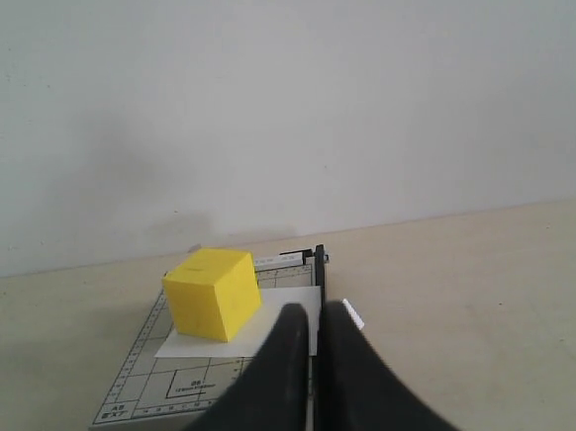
Which is nearer the gripper, the cutter blade at (319, 277) or the yellow cube at (212, 292)?
The yellow cube
Operator question: how far should I jog the arm left/right and up/down to center on the grey gridded cutter board at (157, 386)?
12.7 centimetres to the left and 21.1 centimetres down
How far forward of the tool tip is the grey gridded cutter board at (157, 386), along the tool axis?
23.0 centimetres
